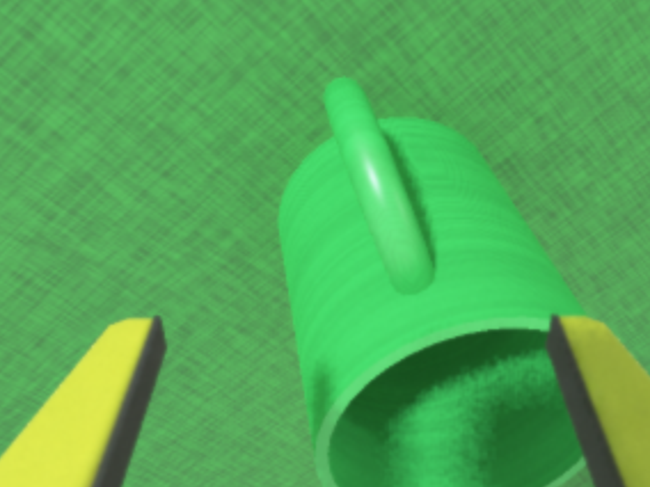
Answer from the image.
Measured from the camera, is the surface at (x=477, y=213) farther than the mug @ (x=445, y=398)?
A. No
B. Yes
A. No
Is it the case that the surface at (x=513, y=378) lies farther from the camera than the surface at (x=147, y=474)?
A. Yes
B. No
B. No
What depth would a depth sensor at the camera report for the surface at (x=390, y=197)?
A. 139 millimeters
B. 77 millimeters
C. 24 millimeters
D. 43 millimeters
A. 139 millimeters
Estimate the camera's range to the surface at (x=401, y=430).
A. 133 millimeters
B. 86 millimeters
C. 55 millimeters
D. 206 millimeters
D. 206 millimeters
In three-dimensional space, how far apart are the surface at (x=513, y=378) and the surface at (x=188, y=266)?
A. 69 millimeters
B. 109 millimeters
B. 109 millimeters
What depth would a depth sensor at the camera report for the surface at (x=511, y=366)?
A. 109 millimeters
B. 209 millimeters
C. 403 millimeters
B. 209 millimeters
